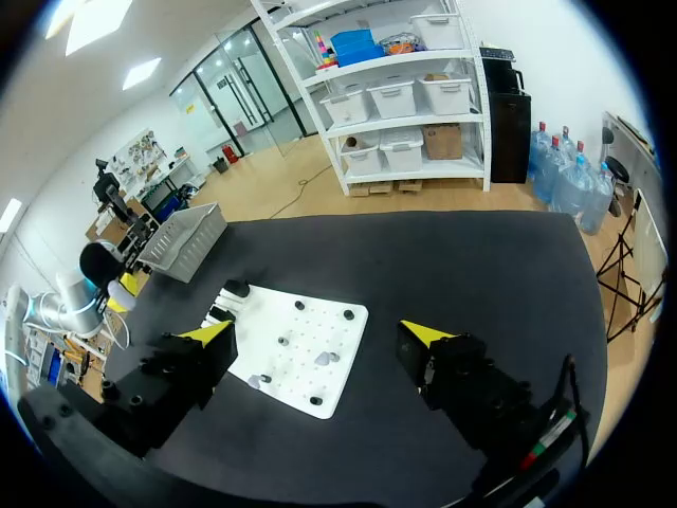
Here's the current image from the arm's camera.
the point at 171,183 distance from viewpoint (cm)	338
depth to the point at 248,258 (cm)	47
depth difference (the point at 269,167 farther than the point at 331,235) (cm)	265
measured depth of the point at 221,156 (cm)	433
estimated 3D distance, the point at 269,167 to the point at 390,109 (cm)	228
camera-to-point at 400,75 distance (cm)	125
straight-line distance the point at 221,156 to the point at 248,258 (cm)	487
